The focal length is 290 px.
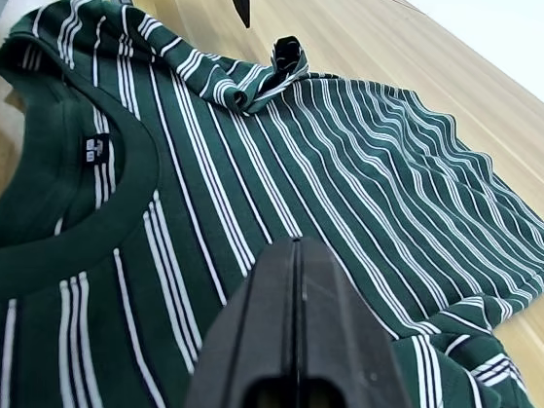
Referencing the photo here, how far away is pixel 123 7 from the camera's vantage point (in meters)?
0.233

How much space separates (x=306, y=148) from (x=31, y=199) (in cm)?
19.1

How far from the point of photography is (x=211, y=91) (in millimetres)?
249

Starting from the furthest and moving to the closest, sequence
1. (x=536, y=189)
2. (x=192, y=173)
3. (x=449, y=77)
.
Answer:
(x=449, y=77) → (x=536, y=189) → (x=192, y=173)

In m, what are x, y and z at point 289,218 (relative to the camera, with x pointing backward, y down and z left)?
(-0.197, 0.010, -0.012)

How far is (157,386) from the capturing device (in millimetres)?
110

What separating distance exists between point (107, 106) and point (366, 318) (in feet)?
0.670

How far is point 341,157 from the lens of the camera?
0.268 m

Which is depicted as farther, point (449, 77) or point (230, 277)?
point (449, 77)

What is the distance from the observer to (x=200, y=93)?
24.8 centimetres

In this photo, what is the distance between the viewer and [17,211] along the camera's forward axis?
132 millimetres

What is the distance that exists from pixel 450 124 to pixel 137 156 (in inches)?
14.89

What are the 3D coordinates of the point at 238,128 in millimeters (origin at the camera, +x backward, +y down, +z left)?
(-242, -61, 27)

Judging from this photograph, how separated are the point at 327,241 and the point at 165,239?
0.335ft

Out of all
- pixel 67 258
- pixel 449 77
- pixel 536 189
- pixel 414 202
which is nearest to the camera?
pixel 67 258

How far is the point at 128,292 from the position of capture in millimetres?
132

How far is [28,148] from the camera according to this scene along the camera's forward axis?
5.98 inches

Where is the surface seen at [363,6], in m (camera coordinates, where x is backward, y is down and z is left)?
(-0.673, -0.429, -0.199)

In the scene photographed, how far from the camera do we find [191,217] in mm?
170

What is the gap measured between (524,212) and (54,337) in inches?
15.94

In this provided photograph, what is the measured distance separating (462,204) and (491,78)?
0.545 m

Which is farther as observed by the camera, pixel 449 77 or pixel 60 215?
pixel 449 77

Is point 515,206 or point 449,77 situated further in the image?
point 449,77
